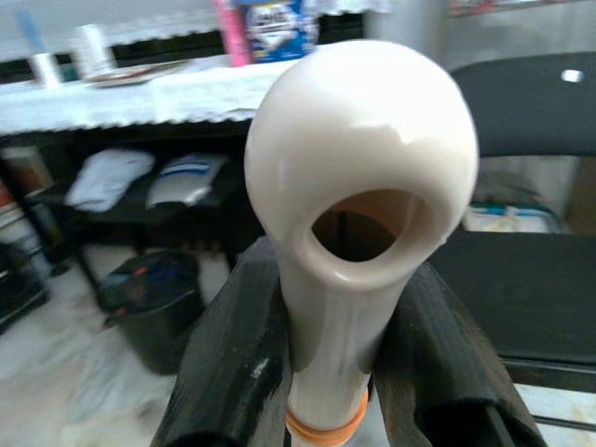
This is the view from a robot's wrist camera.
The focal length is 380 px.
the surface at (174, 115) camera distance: 97.1 cm
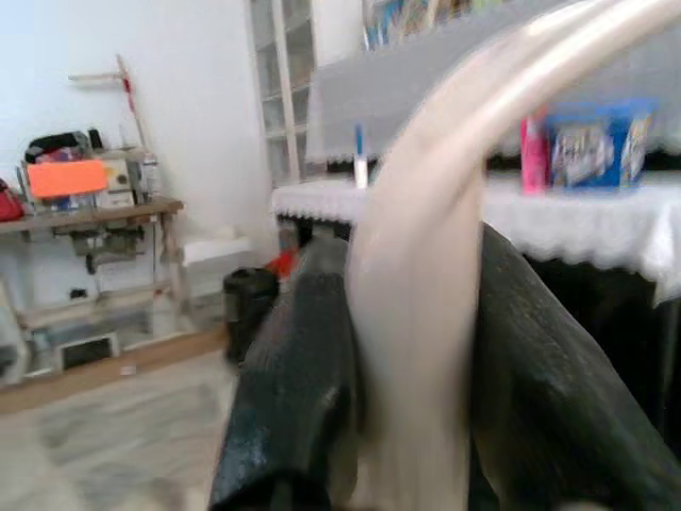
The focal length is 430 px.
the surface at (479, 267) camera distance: 6.6 cm
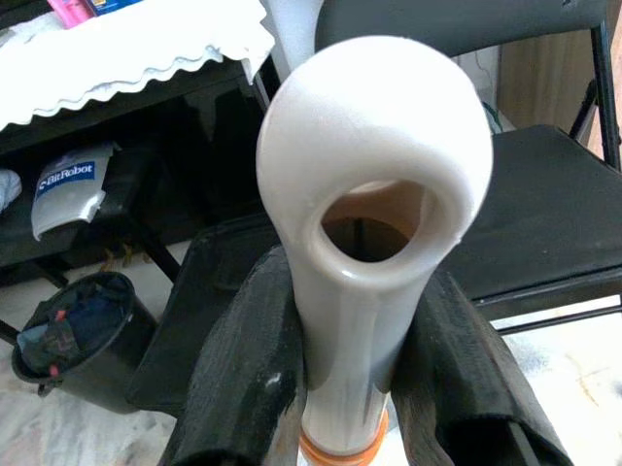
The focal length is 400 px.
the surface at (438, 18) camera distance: 60.8 cm
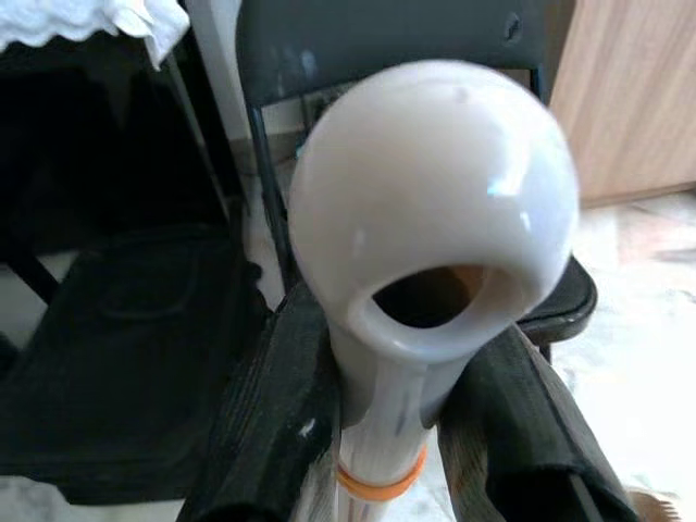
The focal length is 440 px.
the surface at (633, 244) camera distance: 110.5 cm
